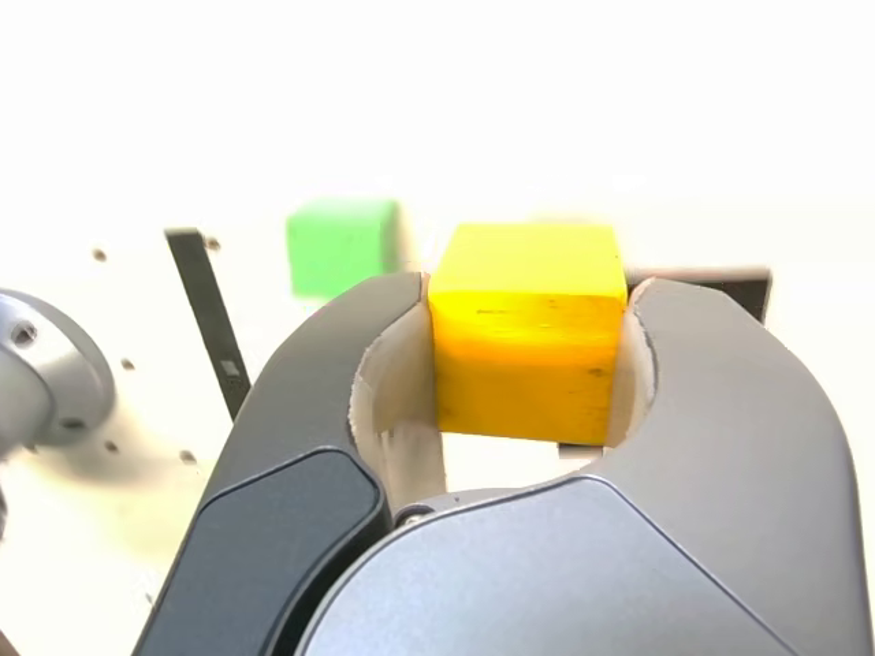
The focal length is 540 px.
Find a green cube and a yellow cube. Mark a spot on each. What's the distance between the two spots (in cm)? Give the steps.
Green cube: at (342, 239), depth ≈ 21.0 cm
Yellow cube: at (527, 297), depth ≈ 9.6 cm
Gap in the image plane ≈ 6.0 cm
Depth gap = 21.0 − 9.6 = 11.4 cm
Distance = √(gap in the image plane² + depth gap²) = √(6.0² + 11.4²) = 12.9 cm
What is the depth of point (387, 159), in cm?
22.4
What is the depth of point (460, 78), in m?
0.20
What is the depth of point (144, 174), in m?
0.24
